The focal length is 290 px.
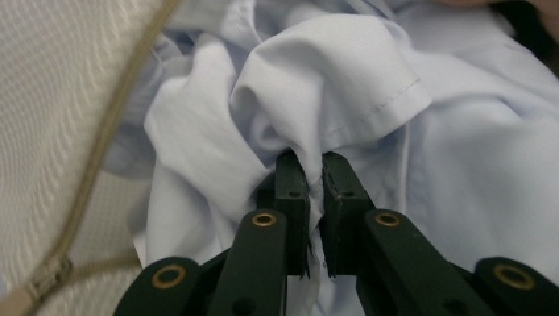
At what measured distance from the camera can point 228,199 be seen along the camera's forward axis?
9.3cm

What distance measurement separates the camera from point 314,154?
0.099 m

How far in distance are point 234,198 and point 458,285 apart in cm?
6.4

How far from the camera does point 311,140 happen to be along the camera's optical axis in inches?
3.92

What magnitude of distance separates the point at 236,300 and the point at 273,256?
1.3cm

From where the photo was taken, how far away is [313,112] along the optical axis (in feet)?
0.332

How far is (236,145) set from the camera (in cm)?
9.2

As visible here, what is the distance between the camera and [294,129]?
0.320 feet

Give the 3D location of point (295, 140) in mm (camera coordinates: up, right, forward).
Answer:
(6, 6, 98)

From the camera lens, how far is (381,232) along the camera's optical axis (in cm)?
6.9

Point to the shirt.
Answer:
(330, 84)

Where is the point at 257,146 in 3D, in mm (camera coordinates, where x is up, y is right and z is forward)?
(4, -7, 103)

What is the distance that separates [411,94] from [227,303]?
8.5 cm

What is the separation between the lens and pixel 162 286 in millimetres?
55
